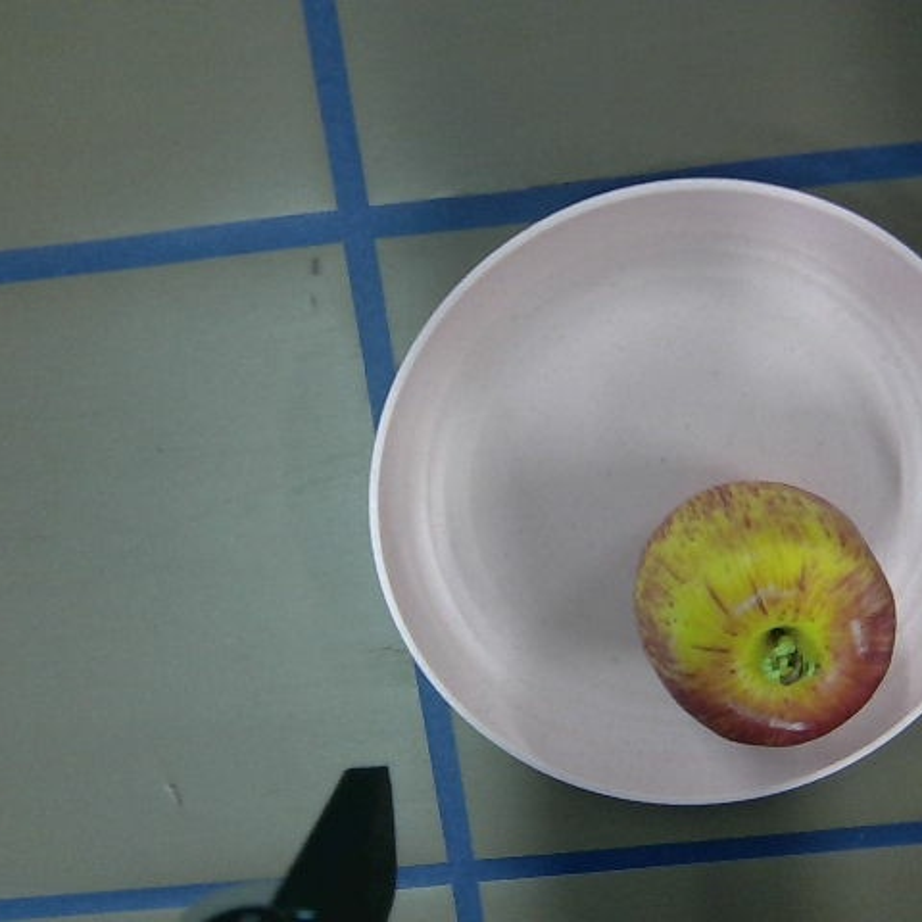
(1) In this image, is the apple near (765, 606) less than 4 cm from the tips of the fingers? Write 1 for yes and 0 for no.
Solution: 0
